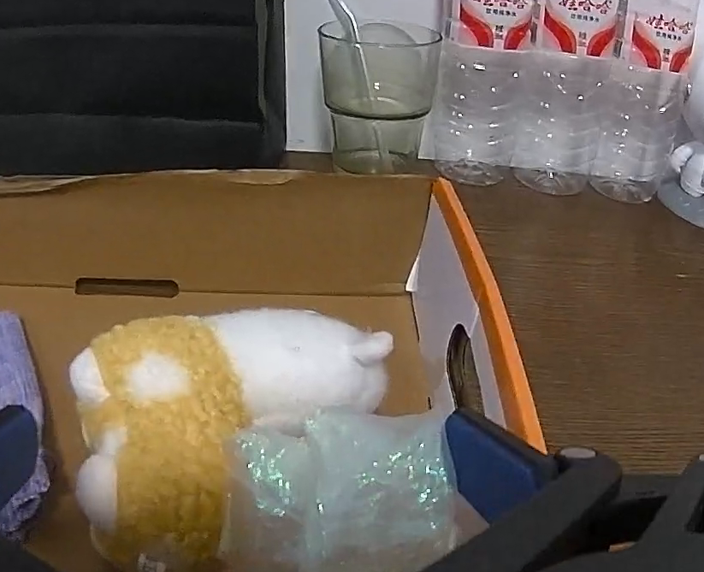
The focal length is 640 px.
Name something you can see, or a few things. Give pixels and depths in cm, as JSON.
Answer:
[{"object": "cardboard box", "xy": [156, 237], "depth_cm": 31.3}]

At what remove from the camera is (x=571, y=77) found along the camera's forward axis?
1.343 ft

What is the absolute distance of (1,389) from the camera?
0.816ft

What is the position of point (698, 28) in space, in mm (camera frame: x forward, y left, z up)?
(424, -285, 196)

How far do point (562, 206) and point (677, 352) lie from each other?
0.527ft

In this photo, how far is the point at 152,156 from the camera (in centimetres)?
39.3

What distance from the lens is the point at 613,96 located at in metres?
0.415

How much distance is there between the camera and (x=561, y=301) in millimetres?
352

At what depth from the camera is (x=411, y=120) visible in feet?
1.383

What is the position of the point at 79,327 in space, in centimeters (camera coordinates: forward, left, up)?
(30.3, 13.7, -2.2)

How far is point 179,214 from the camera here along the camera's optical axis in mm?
307

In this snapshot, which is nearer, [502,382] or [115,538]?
[115,538]

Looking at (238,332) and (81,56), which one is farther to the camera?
(81,56)

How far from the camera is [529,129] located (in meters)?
0.439

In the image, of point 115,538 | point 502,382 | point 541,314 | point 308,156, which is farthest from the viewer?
point 308,156

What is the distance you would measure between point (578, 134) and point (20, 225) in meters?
0.375

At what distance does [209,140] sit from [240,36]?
0.237 ft

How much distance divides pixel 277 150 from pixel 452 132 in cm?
12.6
